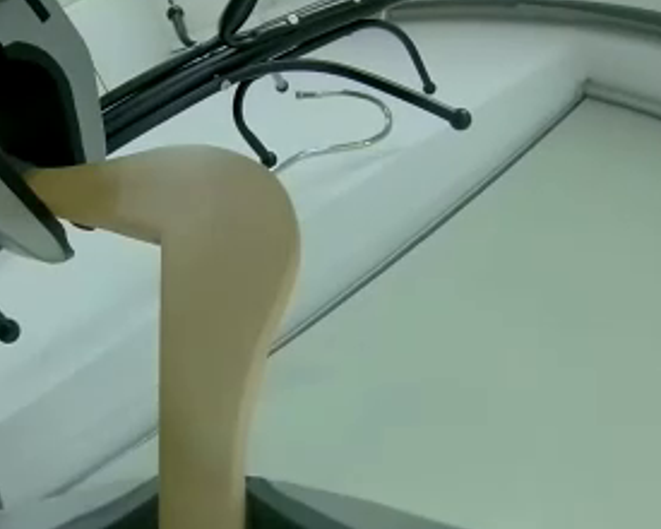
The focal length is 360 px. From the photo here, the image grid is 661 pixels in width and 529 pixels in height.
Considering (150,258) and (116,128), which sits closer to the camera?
(116,128)

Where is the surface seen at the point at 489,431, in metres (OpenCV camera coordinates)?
(0.224, 0.218, 0.468)

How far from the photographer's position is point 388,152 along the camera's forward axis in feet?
2.170

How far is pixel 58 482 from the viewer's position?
1.438ft

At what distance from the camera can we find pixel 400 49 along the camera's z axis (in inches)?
49.06

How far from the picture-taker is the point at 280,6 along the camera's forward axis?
7.326 ft

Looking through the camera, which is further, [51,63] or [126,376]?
[126,376]

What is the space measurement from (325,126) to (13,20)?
746mm

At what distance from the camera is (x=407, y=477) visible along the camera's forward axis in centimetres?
44.0

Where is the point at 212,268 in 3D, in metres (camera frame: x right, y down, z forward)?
(-0.037, 0.001, 0.113)

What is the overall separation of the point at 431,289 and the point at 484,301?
9.3 centimetres

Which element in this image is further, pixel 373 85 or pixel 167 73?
pixel 373 85

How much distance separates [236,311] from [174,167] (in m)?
0.068

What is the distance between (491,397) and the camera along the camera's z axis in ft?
1.650

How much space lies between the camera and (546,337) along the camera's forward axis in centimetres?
55.6

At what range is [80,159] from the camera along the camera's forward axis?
142 mm

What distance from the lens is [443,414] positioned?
19.60 inches

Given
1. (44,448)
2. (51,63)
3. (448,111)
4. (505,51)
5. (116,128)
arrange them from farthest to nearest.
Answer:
(505,51)
(44,448)
(448,111)
(116,128)
(51,63)

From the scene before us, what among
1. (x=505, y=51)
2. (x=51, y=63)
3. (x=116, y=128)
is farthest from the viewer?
(x=505, y=51)

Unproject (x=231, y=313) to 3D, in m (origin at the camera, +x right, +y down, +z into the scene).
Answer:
(-0.029, 0.015, 0.106)

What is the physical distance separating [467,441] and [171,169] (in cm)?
49.6

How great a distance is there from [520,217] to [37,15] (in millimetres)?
836

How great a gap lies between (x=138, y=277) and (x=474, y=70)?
96.2cm
